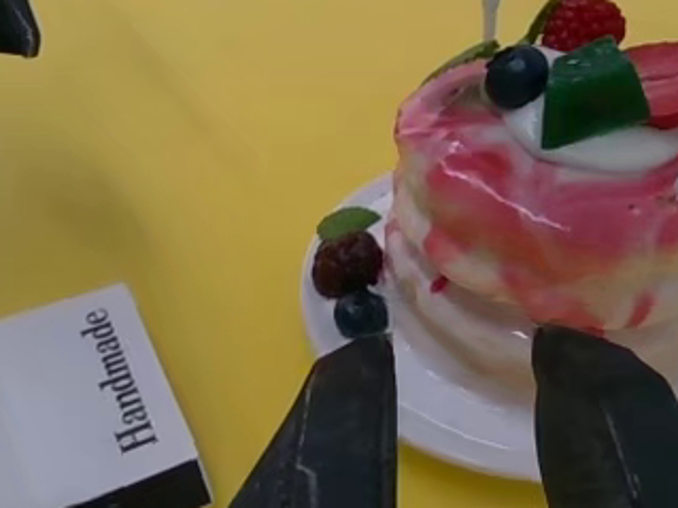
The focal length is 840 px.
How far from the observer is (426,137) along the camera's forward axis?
0.629ft

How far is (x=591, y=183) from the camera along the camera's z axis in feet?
0.564

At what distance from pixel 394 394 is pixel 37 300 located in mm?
189

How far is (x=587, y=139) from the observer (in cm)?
17.4

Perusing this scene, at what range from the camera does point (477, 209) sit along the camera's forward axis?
0.179m

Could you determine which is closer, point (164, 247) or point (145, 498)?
point (145, 498)

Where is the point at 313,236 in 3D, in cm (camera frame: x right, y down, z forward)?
(-0.7, -0.5, 24.6)

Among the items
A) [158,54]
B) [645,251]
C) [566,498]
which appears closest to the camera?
[566,498]

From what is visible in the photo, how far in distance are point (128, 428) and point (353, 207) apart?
0.296 ft

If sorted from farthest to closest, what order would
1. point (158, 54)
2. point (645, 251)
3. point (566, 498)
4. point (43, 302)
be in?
point (158, 54) → point (43, 302) → point (645, 251) → point (566, 498)

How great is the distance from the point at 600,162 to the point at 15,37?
0.481 feet

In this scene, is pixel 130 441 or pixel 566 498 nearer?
pixel 566 498

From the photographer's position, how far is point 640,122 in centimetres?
17.3

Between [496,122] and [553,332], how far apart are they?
0.325ft

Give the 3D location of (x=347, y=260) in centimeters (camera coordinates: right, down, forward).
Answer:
(0.2, 0.2, 22.4)

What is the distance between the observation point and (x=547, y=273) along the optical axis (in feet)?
0.580

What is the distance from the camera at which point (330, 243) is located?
0.230 meters

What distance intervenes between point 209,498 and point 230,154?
0.141 metres

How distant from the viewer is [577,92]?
0.170 meters

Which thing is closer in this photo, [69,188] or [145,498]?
[145,498]

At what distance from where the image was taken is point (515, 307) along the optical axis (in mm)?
185

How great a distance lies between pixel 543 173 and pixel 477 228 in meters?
0.018

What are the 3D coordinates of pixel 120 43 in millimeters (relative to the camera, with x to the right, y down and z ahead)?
(-91, -88, 357)
